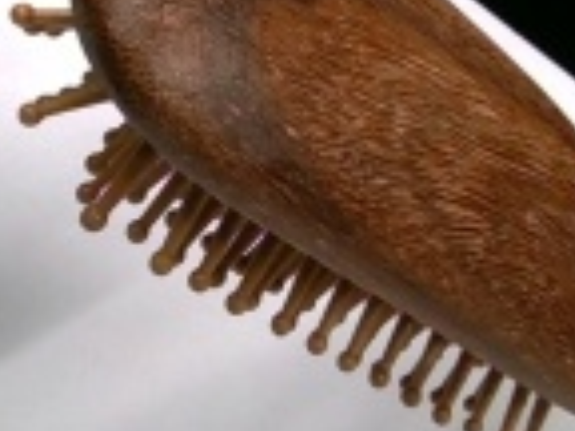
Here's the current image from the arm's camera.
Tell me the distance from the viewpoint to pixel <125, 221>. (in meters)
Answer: 0.303
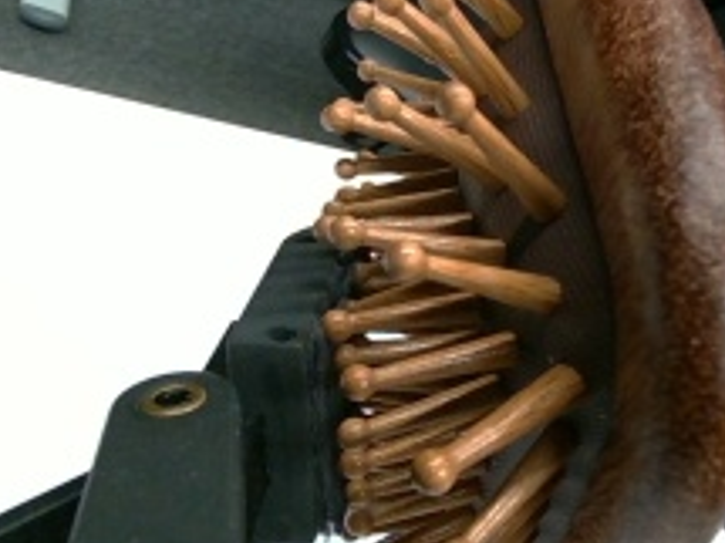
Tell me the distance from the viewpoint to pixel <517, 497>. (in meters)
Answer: 0.073
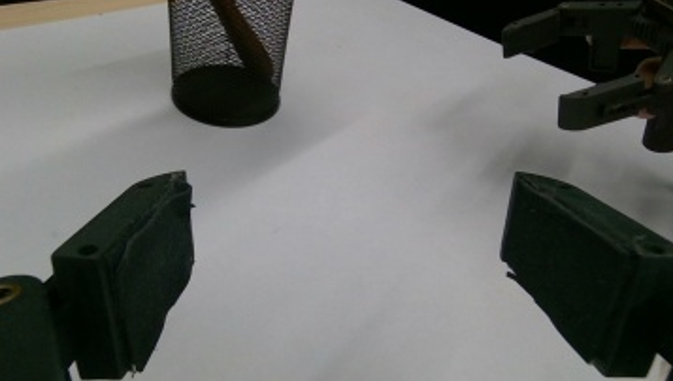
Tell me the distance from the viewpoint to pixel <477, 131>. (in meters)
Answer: 0.371
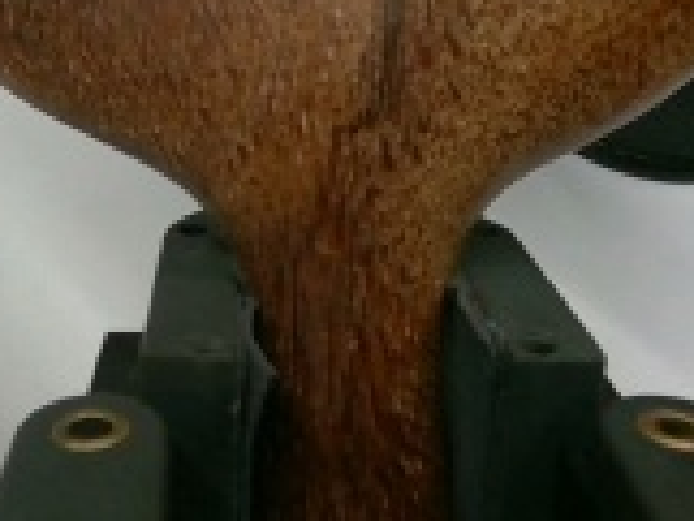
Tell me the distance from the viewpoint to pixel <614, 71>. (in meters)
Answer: 0.089
